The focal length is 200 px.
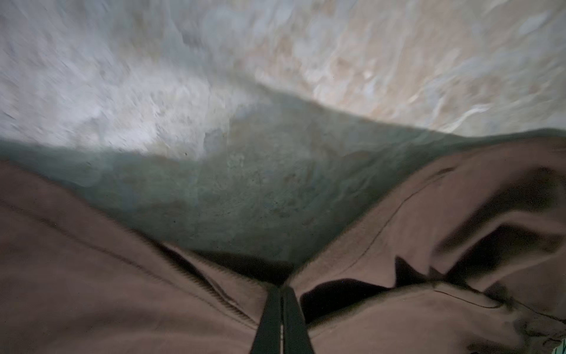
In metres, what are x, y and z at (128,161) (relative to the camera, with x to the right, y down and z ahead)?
(-0.116, -0.015, 0.153)

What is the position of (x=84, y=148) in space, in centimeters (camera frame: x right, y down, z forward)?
(-14.2, -2.3, 14.4)

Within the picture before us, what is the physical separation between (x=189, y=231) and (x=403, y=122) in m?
0.22

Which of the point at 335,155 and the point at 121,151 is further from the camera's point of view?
the point at 335,155

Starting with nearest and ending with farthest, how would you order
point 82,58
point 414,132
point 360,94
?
1. point 82,58
2. point 360,94
3. point 414,132

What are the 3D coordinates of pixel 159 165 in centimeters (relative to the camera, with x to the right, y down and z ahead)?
(-9.6, -1.2, 15.8)

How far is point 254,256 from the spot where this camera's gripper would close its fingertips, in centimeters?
11.6

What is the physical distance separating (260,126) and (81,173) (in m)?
0.14

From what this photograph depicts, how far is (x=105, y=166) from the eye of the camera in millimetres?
150

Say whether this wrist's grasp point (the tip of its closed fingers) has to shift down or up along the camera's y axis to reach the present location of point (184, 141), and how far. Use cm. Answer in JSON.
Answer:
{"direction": "up", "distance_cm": 8.1}

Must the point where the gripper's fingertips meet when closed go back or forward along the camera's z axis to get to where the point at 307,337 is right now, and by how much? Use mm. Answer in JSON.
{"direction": "back", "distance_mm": 30}

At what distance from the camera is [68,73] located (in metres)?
0.13

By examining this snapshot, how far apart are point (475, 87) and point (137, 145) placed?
311 mm

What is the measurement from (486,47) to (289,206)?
23.0 cm

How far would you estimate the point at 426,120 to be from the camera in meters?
0.20

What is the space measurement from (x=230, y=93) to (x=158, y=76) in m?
0.05

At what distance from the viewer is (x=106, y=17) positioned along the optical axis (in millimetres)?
124

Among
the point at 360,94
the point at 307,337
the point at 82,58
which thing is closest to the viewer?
the point at 307,337

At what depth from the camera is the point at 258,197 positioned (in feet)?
0.61

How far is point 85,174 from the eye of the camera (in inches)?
5.88

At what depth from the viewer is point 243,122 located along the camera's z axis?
6.34 inches

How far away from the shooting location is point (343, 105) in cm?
17.4

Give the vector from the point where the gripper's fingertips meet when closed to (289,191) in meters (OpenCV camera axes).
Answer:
(0.011, -0.042, 0.096)

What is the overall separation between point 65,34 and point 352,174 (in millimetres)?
232

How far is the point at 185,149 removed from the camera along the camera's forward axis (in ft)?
0.52

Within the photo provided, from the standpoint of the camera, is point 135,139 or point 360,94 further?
point 360,94
